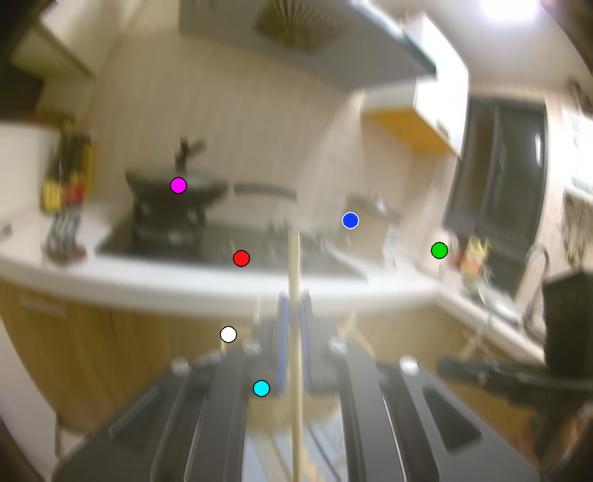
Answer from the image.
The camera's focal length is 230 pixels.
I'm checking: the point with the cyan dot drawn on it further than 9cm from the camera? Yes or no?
No
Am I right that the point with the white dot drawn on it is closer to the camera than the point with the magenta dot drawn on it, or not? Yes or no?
Yes
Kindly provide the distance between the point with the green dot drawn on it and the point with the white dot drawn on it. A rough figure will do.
108cm
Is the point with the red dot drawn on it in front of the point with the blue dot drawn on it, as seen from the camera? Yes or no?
Yes
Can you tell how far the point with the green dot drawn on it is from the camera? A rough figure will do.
98cm
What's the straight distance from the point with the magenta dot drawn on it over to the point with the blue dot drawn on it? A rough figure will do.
67cm
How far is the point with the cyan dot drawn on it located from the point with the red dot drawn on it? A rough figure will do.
49cm
